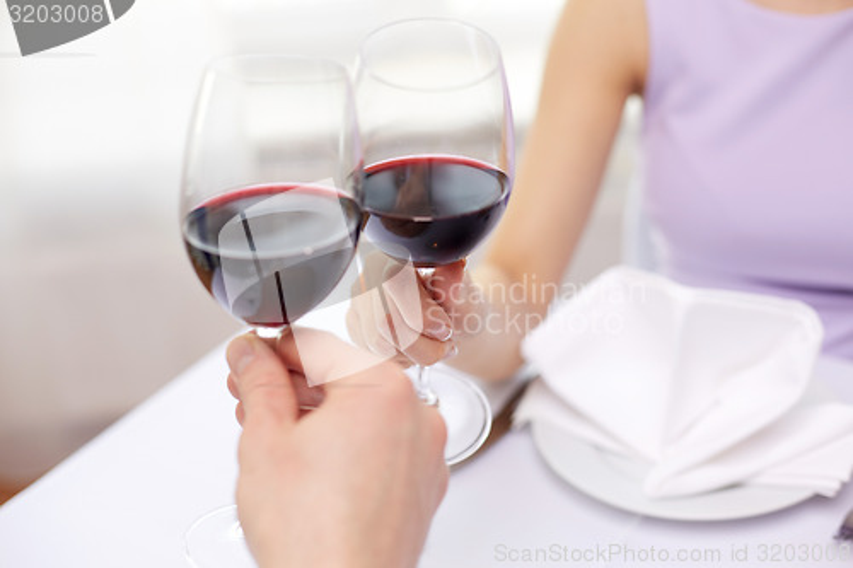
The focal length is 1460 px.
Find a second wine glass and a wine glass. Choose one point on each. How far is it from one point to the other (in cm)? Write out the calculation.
Second wine glass: at (437, 169), depth ≈ 73.6 cm
Wine glass: at (268, 208), depth ≈ 64.5 cm
Difference in the image plane ≈ 7.9 cm
Depth difference = 73.6 − 64.5 = 9.1 cm
Total distance = √(difference in the image plane² + depth difference²) = √(7.9² + 9.1²) = 12.1 cm
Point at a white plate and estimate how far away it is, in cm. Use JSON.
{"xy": [632, 473], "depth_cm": 81.4}
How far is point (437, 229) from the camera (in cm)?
72.9
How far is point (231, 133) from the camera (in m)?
0.65
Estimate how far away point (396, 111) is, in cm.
72.3
